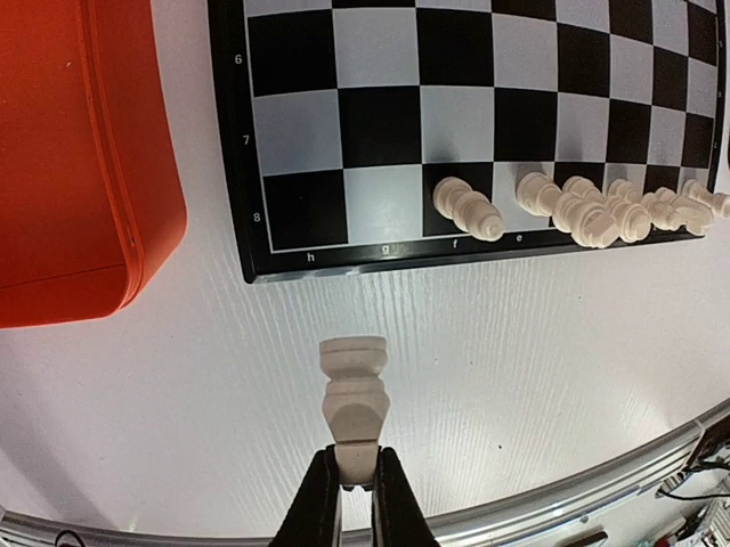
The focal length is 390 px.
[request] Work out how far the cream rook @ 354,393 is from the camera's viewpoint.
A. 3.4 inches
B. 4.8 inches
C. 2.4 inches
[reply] A
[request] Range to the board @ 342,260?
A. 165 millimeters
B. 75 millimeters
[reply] A
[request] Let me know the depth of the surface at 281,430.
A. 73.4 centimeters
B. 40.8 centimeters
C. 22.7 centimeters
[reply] C
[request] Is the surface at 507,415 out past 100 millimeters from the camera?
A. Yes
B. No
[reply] A
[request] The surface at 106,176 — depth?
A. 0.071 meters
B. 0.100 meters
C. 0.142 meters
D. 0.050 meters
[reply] B
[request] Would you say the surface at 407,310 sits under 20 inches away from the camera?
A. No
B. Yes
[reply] B
